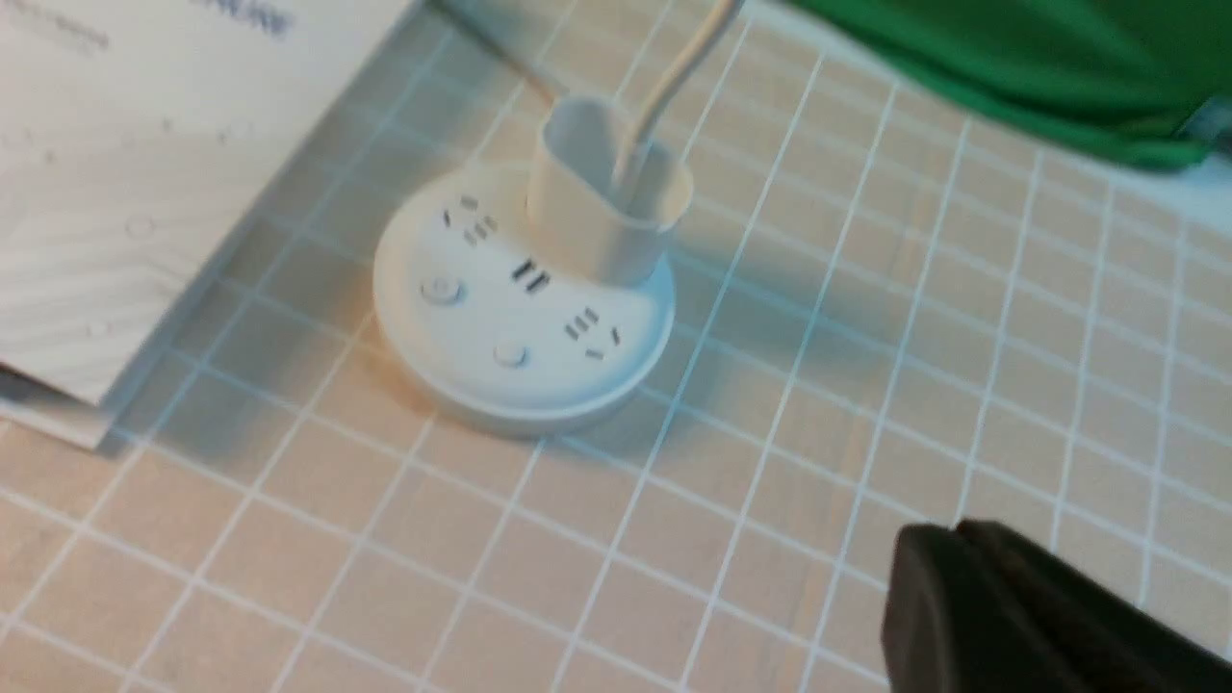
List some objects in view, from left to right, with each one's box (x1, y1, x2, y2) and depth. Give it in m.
1. white paper stack: [0, 0, 420, 447]; 0.364 m
2. white round desk lamp: [373, 0, 743, 436]; 0.377 m
3. green cloth: [787, 0, 1232, 170]; 0.505 m

